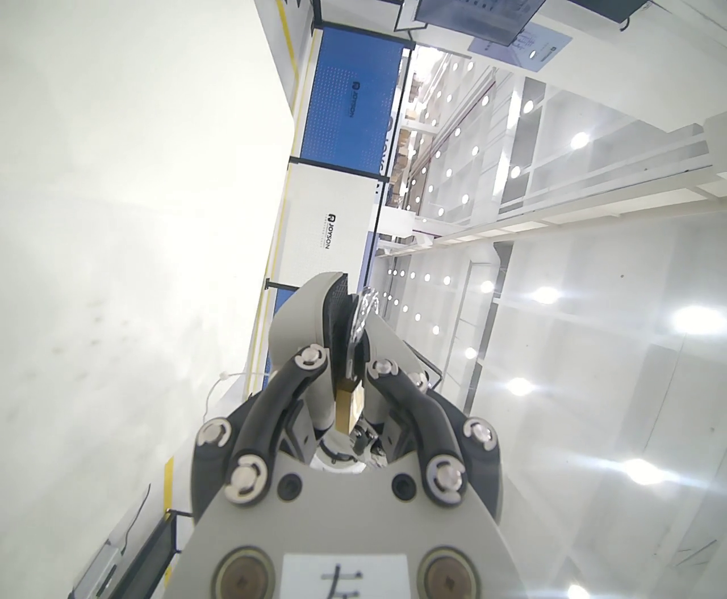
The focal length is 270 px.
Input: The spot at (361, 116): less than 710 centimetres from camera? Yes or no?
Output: Yes
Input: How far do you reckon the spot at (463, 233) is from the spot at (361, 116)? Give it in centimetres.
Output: About 522.1 centimetres, straight-line.
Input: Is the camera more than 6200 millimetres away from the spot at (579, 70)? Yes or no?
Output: No
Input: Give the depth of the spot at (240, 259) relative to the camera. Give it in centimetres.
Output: Somewhere near 46.0 centimetres.
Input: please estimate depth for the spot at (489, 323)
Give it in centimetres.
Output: Maybe 723.9 centimetres.
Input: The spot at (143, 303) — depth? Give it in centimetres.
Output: It's roughly 24.0 centimetres from the lens.
